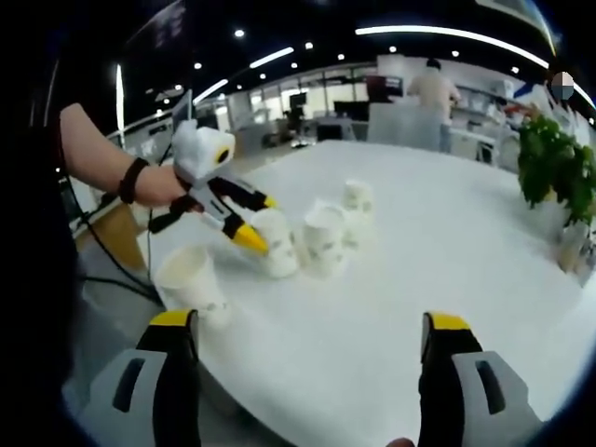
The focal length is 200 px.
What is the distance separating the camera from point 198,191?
0.232 m

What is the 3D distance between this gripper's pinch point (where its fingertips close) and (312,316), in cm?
11.5

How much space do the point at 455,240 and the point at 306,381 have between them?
0.341 meters

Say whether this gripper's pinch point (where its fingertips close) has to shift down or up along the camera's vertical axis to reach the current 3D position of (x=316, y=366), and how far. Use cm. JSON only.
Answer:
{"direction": "down", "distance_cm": 9.3}

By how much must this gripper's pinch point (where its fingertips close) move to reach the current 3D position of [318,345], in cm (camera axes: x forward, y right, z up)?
(6.6, 0.0, -7.8)

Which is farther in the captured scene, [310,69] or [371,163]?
[310,69]

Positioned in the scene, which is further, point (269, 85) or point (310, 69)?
point (269, 85)

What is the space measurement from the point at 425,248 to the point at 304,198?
12.55 inches

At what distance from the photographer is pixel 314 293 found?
0.258 metres

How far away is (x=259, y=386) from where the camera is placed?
152 mm

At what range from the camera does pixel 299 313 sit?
234 mm

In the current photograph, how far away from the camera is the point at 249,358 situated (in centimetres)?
18.2

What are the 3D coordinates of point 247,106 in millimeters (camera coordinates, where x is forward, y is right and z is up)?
(4970, -1820, 3621)

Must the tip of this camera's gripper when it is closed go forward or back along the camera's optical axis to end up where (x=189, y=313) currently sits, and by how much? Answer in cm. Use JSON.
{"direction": "back", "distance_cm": 4.0}

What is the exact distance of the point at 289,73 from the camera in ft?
14.876

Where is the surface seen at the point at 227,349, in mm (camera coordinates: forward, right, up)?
(192, -97, -150)

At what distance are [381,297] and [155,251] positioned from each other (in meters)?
0.502

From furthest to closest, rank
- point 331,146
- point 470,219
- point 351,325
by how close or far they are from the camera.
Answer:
point 331,146 → point 470,219 → point 351,325

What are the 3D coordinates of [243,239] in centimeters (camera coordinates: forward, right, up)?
(24.1, -8.1, -1.7)

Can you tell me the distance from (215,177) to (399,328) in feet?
1.058

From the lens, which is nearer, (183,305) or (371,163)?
(183,305)

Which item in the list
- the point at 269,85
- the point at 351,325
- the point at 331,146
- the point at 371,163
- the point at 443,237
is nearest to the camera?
the point at 351,325

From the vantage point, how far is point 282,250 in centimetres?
27.0

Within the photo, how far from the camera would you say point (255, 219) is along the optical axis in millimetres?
266

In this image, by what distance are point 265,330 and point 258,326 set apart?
0.012 meters

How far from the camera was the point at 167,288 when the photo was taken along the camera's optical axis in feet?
0.532

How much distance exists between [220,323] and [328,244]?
180 mm
